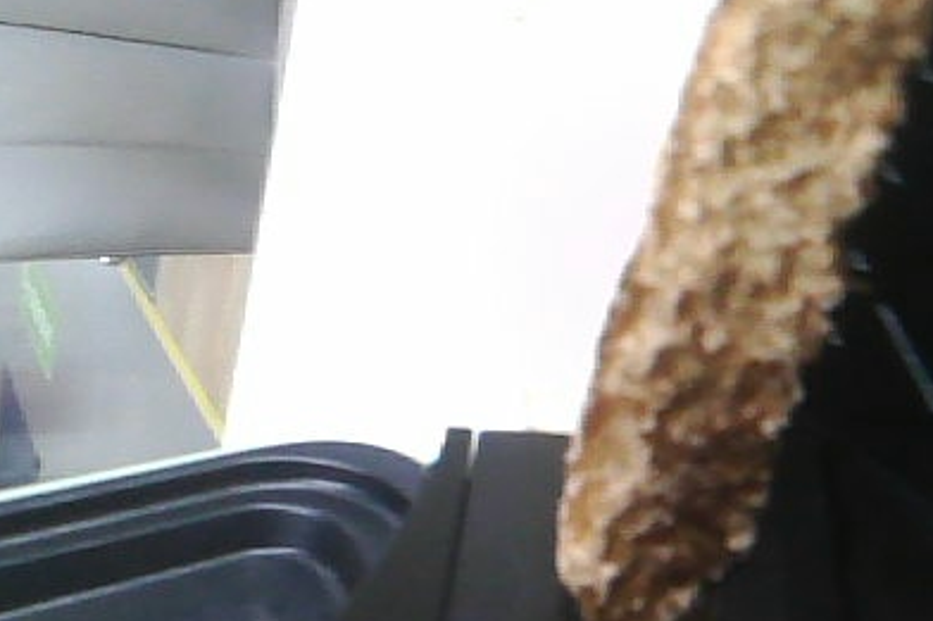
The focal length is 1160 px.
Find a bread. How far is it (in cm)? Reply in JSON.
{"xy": [808, 198], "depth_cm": 7.5}
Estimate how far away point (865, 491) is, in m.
0.100
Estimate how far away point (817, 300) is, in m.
0.079
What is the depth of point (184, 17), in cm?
126.3
